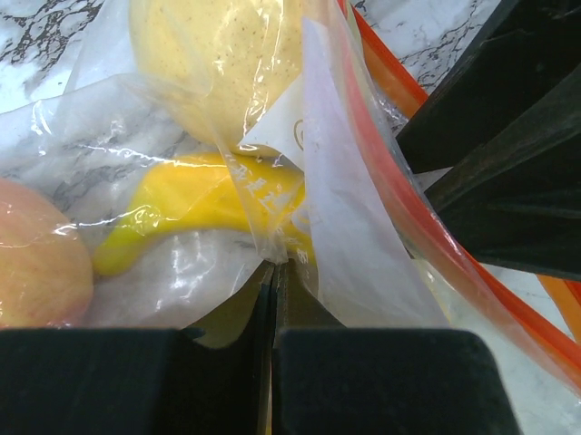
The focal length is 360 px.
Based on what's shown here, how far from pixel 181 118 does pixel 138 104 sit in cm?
2.7

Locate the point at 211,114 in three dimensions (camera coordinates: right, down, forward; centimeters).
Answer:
(-3.1, -4.1, 13.5)

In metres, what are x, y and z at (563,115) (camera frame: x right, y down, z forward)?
(0.055, -0.022, 0.072)

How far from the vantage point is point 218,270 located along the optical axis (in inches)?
6.24

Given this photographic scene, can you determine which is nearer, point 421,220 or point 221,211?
point 421,220

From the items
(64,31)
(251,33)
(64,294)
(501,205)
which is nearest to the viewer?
(501,205)

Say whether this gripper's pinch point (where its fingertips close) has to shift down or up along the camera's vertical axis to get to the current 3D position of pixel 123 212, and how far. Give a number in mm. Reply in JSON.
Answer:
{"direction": "up", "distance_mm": 23}

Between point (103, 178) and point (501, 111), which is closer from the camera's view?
point (501, 111)

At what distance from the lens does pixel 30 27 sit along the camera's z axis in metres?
0.162

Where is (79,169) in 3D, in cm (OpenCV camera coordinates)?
(-9.7, -2.4, 16.0)

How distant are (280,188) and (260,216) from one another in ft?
0.046

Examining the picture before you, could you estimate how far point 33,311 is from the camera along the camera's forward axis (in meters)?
0.128

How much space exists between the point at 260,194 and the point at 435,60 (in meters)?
0.113

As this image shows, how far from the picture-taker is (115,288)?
15.9 cm

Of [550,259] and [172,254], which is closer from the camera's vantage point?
[550,259]

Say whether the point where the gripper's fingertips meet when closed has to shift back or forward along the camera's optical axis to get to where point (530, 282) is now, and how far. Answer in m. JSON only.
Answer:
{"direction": "forward", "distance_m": 0.025}

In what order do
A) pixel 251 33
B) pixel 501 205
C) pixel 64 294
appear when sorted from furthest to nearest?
pixel 64 294 > pixel 251 33 > pixel 501 205

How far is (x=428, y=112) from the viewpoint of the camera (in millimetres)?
131

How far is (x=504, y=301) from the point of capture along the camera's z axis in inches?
4.52

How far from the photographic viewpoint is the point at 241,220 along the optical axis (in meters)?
0.148

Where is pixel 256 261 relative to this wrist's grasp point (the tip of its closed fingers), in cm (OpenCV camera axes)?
(-0.9, -0.1, 0.9)

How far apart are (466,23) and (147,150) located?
0.546 ft

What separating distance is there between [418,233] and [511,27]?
0.068m

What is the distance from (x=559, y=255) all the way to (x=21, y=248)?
7.10 inches

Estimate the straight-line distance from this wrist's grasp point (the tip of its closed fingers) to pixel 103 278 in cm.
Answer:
7.9

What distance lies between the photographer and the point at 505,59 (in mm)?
112

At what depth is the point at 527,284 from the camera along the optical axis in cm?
17.4
